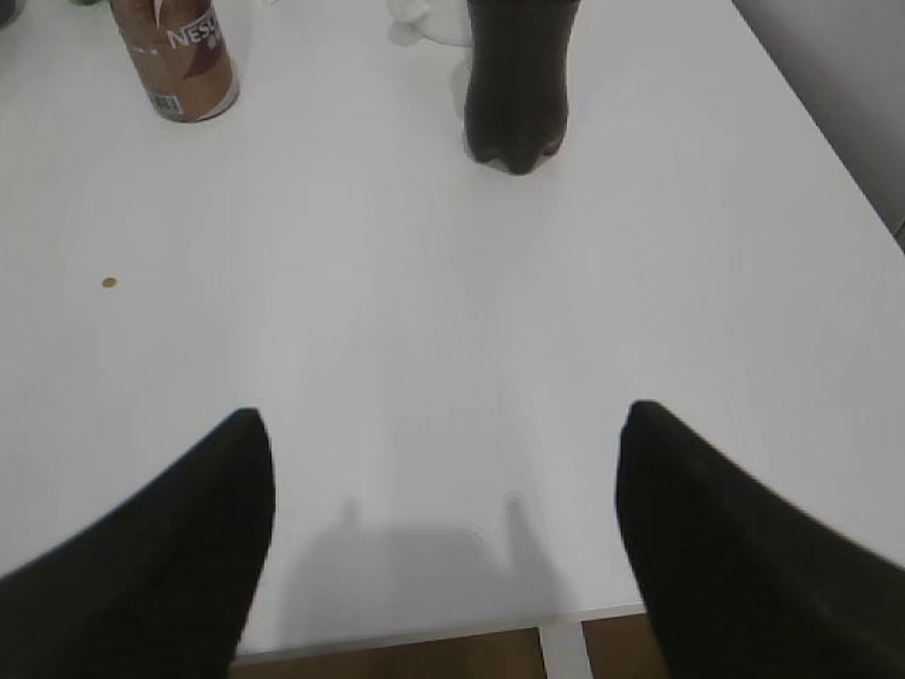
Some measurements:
I need to line up with the cola bottle near [516, 105]. How far sideways, in cm? Use signs: + is right.

4.2

From the tips of the fingers, how far forward along the approach axis is the cola bottle near [516, 105], in cm?

28.6

